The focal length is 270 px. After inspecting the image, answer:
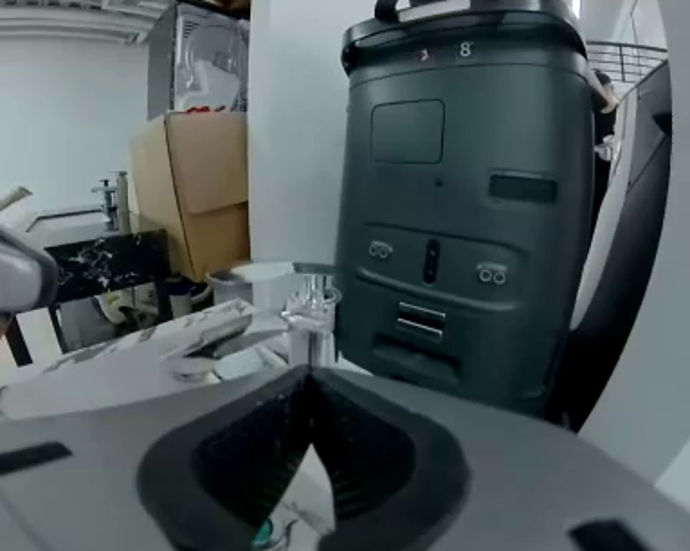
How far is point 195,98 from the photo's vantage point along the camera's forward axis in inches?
43.08

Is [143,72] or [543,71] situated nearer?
[543,71]

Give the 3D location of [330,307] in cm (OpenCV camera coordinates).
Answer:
(-1.1, 2.5, 21.1)

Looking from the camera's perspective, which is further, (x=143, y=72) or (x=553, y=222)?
(x=143, y=72)

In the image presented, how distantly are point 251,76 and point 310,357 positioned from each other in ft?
2.38

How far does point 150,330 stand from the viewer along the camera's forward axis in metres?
0.31

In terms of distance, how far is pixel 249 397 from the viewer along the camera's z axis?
85mm

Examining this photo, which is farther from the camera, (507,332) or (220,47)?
(220,47)

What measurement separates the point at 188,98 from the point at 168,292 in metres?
1.05

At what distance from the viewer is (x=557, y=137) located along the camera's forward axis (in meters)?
0.36

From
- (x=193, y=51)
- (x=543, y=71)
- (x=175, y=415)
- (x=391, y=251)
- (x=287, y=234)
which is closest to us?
(x=175, y=415)

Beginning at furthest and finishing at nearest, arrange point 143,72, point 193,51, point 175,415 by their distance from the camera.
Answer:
1. point 143,72
2. point 193,51
3. point 175,415

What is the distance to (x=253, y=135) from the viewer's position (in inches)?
24.88

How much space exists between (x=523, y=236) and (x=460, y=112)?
243 mm

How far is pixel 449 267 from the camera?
50.7 centimetres

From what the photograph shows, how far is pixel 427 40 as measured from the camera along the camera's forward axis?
0.39 m

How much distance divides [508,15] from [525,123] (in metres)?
0.19

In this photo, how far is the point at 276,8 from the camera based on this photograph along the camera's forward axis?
0.48 m

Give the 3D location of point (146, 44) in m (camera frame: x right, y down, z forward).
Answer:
(-2.117, -2.456, 1.834)

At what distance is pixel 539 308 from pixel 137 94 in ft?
11.68

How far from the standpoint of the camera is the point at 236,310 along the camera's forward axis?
387 millimetres

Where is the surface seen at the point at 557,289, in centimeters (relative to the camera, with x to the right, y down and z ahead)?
(38.0, 3.4, 43.1)

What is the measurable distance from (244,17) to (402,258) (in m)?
1.71
